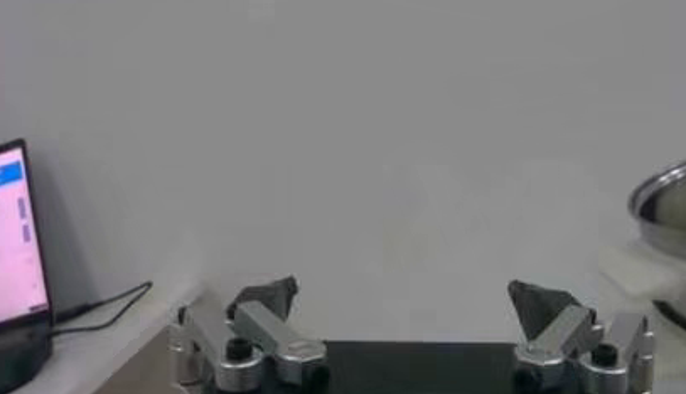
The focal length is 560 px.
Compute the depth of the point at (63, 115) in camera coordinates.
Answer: 793 mm
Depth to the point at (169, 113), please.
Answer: 764 mm
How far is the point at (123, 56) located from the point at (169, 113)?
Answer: 100 mm
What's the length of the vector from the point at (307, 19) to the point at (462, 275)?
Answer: 391 mm
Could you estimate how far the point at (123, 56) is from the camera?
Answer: 762 mm
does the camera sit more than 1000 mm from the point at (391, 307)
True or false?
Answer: False
